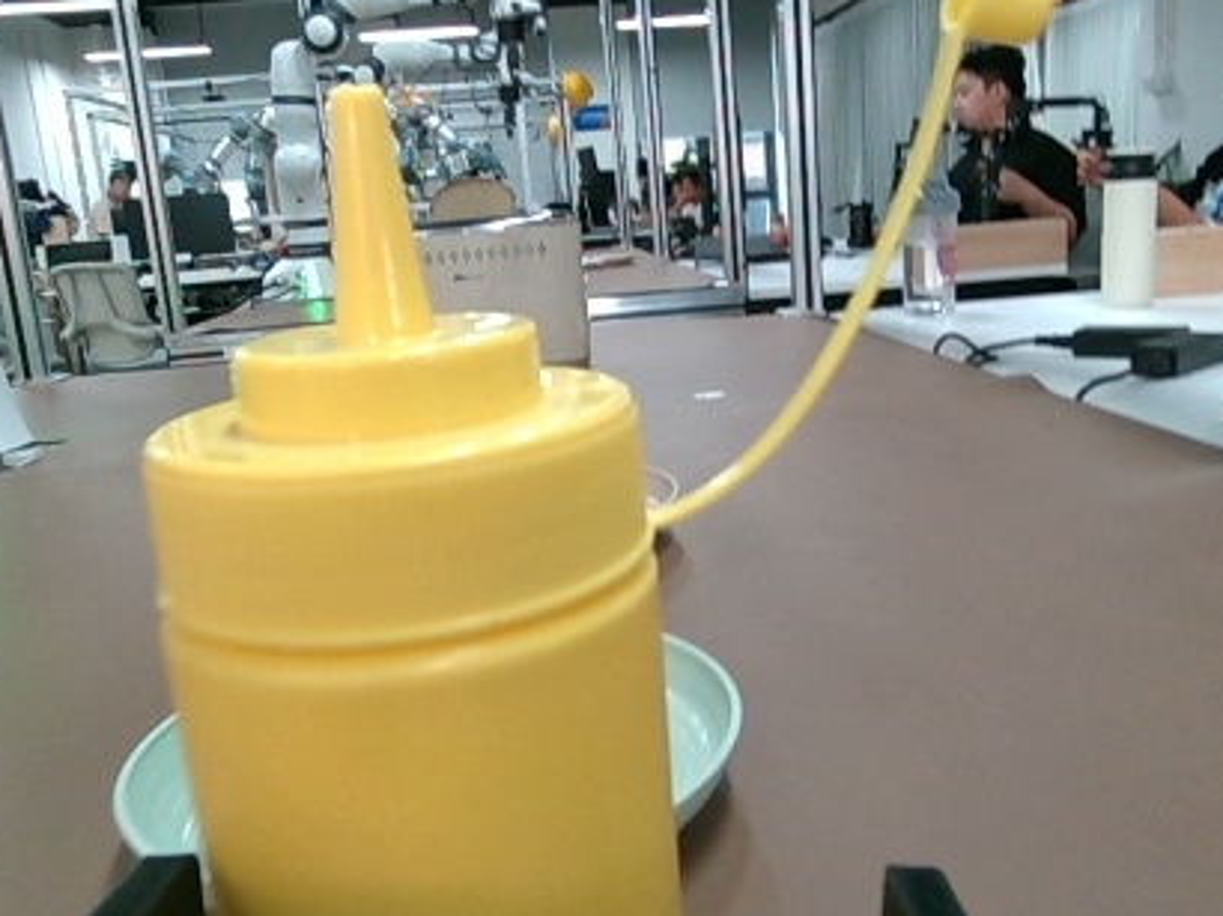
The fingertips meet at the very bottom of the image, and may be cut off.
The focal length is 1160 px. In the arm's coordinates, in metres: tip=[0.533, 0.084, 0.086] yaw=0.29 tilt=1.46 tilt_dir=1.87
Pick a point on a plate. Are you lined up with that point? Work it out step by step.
Plate: pixel (156, 816)
Where the gripper would land if it went straight down: (554, 890)
Offset right in the picture ≈ -0.137 m
Offset up in the picture ≈ 0.166 m
Picture right, in the arm's axes = (cos(yaw), sin(yaw)) = (cos(0.29), sin(0.29)) = (0.958, 0.286)
Picture up, in the arm's axes = (-sin(yaw), cos(yaw)) = (-0.286, 0.958)
Move = offset right × picture right + offset up × picture up = -0.137 × (0.958, 0.286) + 0.166 × (-0.286, 0.958) = (-0.179, 0.120) m
Goal = tip + move = (0.533, 0.084) + (-0.179, 0.120) = (0.354, 0.204) m
Length of the move = √((-0.179)² + 0.120²) = 0.216 m
Lined up (within 0.02 m)? 0.216 ≥ 0.02, so no
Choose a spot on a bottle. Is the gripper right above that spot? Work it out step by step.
Bottle: pixel (401, 538)
Where the gripper would land if it went straight down: (554, 890)
Offset right in the picture ≈ -0.006 m
Offset up in the picture ≈ -0.038 m (as if seen from straight overhead; perspective puts the point's pixel above the landing spot)
Picture right, in the arm's axes = (cos(yaw), sin(yaw)) = (cos(0.29), sin(0.29)) = (0.958, 0.286)
Picture up, in the arm's axes = (-sin(yaw), cos(yaw)) = (-0.286, 0.958)
Move = offset right × picture right + offset up × picture up = -0.006 × (0.958, 0.286) + (-0.038) × (-0.286, 0.958) = (0.005, -0.038) m
Goal = tip + move = (0.533, 0.084) + (0.005, -0.038) = (0.538, 0.046) m
Length of the move = √(0.005² + (-0.038)²) = 0.038 m
Lined up (within 0.02 m)? 0.038 ≥ 0.02, so no
